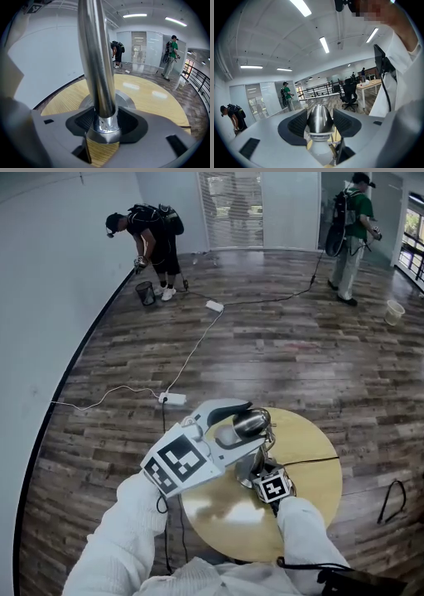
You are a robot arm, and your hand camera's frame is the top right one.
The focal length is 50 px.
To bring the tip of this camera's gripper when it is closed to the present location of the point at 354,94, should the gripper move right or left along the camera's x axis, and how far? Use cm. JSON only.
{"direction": "right", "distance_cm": 117.7}

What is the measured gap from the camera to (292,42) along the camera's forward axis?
2.134 m

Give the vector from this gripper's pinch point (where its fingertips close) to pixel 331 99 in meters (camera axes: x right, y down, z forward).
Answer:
(0.794, 1.016, 3.288)

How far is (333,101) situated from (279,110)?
4.069 m

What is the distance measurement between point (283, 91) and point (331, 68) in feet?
11.924

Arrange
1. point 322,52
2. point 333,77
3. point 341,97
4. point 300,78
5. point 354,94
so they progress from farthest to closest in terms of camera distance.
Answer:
point 333,77, point 300,78, point 322,52, point 341,97, point 354,94

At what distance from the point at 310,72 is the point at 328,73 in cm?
288.2

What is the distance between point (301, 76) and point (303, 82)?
1298 millimetres

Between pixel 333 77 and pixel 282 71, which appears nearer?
pixel 282 71

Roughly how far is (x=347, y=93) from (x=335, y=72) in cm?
521.8

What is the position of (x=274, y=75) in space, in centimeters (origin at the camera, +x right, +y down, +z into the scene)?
(-382.1, -74.1, 333.8)

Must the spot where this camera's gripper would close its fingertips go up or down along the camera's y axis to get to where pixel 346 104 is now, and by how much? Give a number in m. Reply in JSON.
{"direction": "down", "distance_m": 0.918}

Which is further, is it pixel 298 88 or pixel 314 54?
pixel 298 88

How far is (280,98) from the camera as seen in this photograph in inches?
130.95

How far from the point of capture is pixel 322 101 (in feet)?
11.331

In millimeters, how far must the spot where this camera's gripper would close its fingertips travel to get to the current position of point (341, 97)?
1957

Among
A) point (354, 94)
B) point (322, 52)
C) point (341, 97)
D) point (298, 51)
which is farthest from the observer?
point (322, 52)

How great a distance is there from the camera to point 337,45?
3.049 meters

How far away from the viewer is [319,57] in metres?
3.967

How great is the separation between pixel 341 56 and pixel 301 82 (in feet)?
16.265

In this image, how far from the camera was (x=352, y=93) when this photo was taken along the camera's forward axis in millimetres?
1433

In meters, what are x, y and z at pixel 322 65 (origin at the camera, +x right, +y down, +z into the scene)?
(0.230, -1.592, 4.013)

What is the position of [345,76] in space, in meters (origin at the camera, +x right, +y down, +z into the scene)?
(3.301, -0.990, 5.909)

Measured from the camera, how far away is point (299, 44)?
2477mm

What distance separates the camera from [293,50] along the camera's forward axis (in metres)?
2.778
